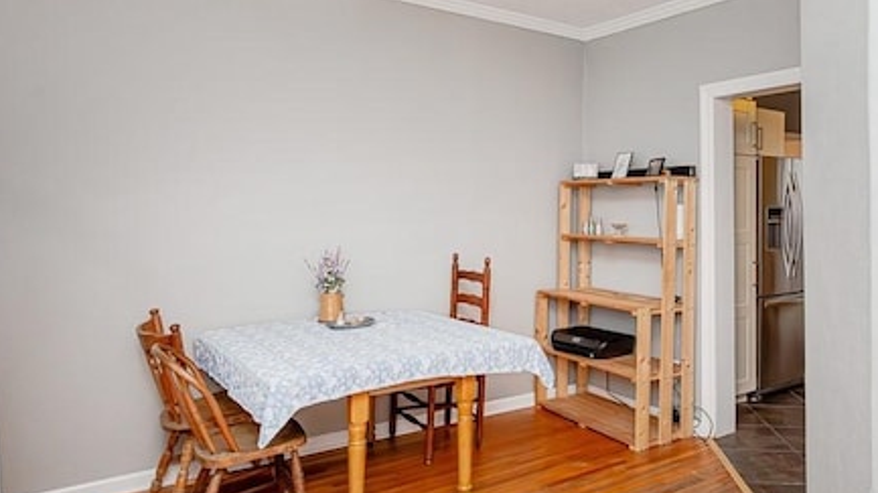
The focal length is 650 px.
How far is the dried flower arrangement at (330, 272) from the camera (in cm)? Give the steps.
Edges: (328, 248), (328, 293)
Real size ≈ 24.2 cm
Size in pixels = 293 - 248 = 45 px
Distance from the camera = focal length × real size / size in pixels = 650 × 24.2 / 45 = 349.6 cm
